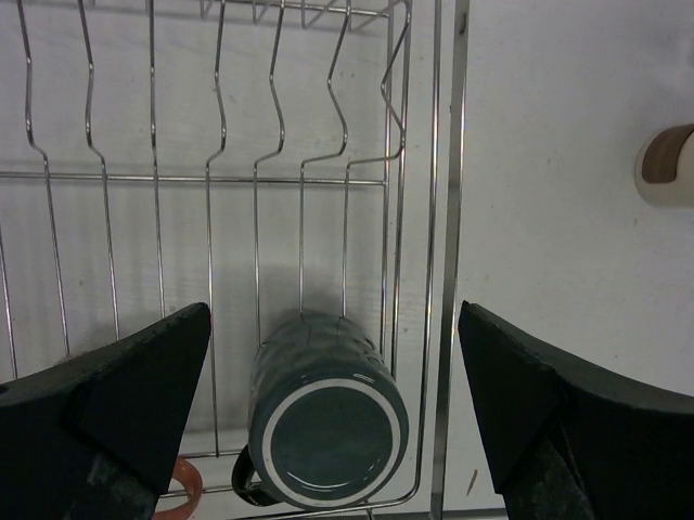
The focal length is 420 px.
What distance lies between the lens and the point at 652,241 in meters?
0.366

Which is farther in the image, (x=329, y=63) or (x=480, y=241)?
(x=480, y=241)

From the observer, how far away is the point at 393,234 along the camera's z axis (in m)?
0.321

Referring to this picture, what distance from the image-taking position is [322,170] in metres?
0.303

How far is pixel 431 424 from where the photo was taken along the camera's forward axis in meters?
0.352

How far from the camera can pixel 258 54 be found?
0.283 meters

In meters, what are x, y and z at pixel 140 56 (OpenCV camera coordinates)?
(-0.138, -0.134, 0.270)

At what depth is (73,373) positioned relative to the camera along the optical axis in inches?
3.36

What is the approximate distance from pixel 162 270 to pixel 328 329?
0.127 metres

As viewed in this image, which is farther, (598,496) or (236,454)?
(236,454)

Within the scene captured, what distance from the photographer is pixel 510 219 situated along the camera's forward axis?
33.7cm

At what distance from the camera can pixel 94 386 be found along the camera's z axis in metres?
0.082

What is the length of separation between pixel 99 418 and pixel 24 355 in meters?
0.268

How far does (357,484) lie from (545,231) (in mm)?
246

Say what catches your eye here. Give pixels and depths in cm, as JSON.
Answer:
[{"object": "mug", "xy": [325, 428], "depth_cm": 21.1}]

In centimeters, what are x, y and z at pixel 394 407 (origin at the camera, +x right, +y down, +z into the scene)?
(2.0, 7.4, 21.5)

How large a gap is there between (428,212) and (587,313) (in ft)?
0.566

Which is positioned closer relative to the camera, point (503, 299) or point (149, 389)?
point (149, 389)
